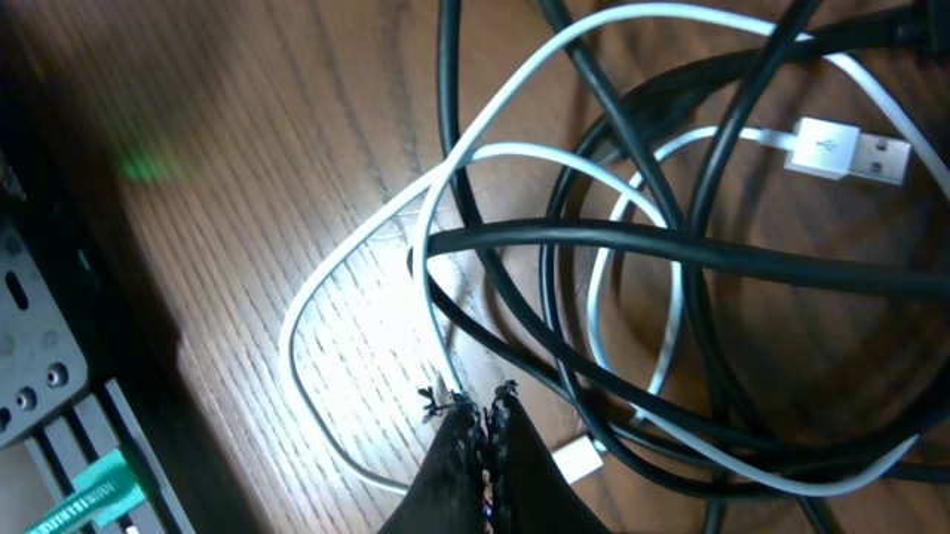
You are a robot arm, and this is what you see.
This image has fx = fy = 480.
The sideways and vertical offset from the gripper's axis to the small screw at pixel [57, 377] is 5.8 inches left and 1.4 inches down.
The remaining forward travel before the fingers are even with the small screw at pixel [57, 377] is 2.6 inches.
